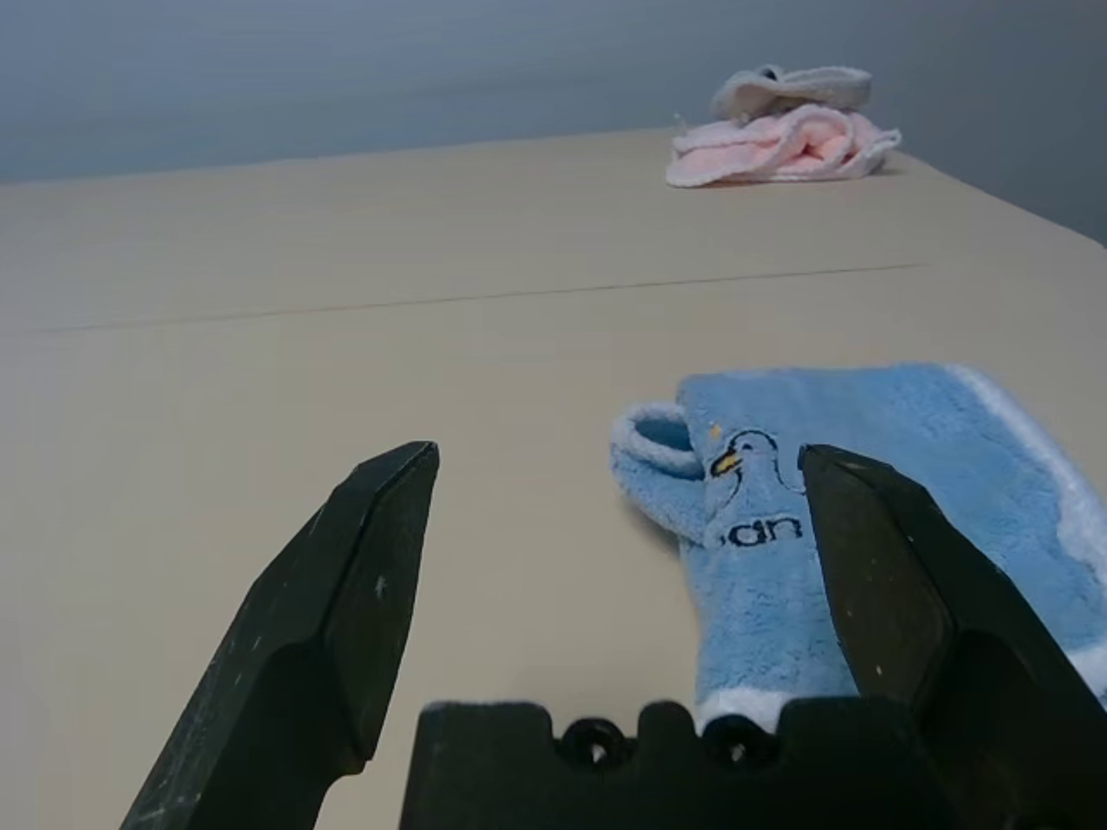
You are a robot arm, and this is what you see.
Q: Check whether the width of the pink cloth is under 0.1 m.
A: yes
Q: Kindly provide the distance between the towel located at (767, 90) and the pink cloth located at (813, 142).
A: 0.068 m
